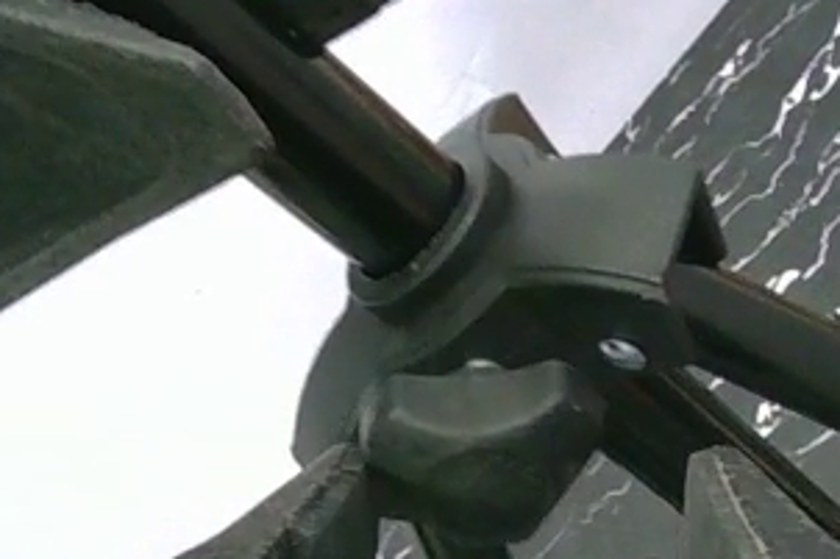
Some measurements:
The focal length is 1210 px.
Prompt: gripper aperture needed for the hub knob at (x=482, y=435) in cm? Just the number.
Response: 2.7

Prompt: Depth of the hub knob at (x=482, y=435) from the viewer in cm? Just the number.
Response: 13.9

